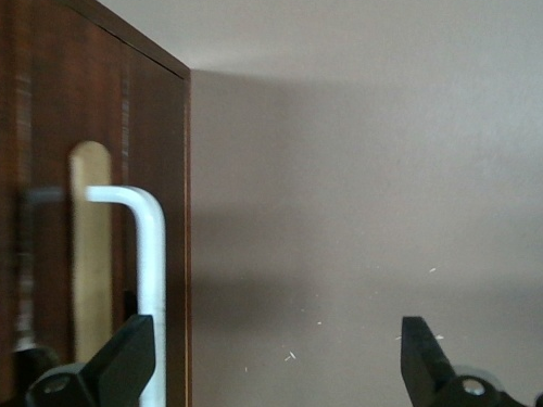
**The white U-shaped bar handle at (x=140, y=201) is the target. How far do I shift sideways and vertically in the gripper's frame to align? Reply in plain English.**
It's 62 millimeters left and 50 millimeters up.

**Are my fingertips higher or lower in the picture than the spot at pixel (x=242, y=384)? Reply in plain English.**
In the picture, the fingertips appear higher than the spot at pixel (x=242, y=384).

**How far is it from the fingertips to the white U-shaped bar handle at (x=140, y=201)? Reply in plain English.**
About 84 millimeters.

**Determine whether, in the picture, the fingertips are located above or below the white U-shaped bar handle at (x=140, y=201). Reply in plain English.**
In the picture, the fingertips are below the white U-shaped bar handle at (x=140, y=201).

